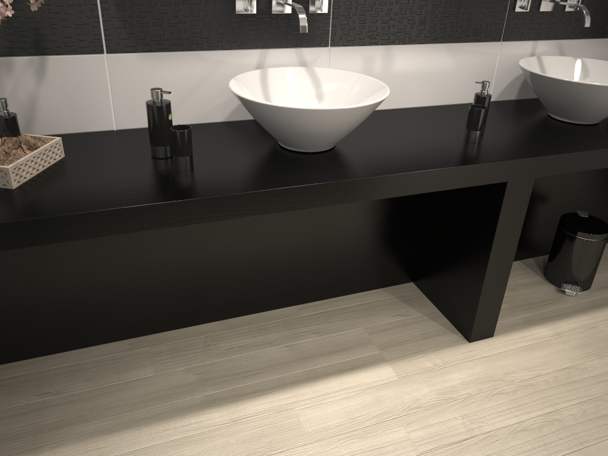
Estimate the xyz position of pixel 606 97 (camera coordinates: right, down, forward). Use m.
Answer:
(1.19, -0.45, 2.07)

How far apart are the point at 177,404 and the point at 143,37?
132cm

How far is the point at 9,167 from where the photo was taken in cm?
148

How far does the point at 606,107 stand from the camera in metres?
2.13

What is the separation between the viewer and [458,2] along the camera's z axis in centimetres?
225

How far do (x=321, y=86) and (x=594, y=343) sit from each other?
1.61 metres

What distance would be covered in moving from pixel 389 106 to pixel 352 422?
1328mm

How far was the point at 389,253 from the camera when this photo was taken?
2.50m

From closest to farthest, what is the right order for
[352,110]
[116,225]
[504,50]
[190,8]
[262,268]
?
[116,225] → [352,110] → [190,8] → [262,268] → [504,50]

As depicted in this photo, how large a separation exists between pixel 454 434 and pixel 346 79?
135 cm

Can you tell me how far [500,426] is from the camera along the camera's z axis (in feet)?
6.16

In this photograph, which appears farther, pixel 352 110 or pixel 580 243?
pixel 580 243

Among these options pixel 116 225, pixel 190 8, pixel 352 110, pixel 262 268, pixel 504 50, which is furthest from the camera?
pixel 504 50

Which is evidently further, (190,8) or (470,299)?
(470,299)

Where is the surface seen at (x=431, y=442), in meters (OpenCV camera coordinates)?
(0.44, 0.79, 1.81)

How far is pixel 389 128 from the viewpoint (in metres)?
2.12

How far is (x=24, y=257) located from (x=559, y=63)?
2444 mm

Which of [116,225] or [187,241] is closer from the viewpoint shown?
[116,225]

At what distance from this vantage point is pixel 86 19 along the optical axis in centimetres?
178

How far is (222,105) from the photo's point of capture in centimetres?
208

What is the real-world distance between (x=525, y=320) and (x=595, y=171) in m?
0.94

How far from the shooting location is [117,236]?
1975 millimetres

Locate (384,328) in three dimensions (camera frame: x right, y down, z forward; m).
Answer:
(0.35, 0.52, 2.32)
